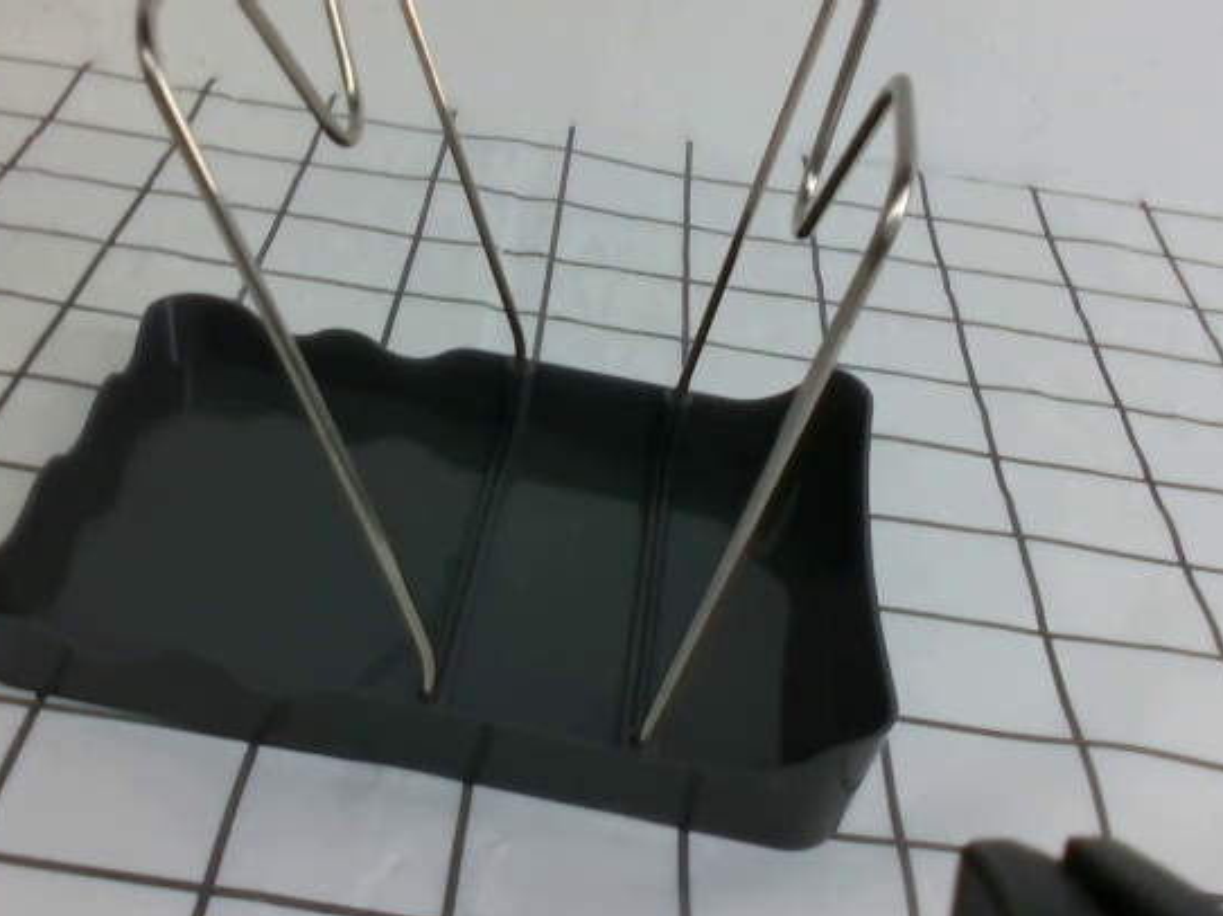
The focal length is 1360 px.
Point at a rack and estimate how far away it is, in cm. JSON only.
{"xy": [242, 544], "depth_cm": 37.9}
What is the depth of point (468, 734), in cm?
31.6
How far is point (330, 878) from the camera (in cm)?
30.5
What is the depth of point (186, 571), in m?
0.368
